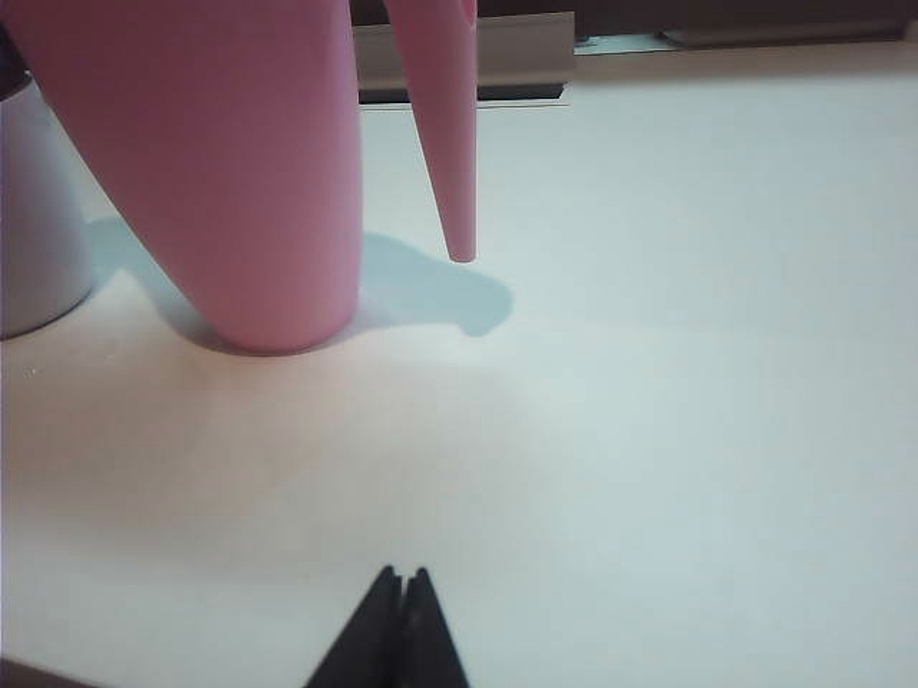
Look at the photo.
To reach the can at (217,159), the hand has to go left.
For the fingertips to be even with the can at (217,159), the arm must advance 188 mm.
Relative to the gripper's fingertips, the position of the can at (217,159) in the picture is higher.
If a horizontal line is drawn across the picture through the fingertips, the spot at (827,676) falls below it.
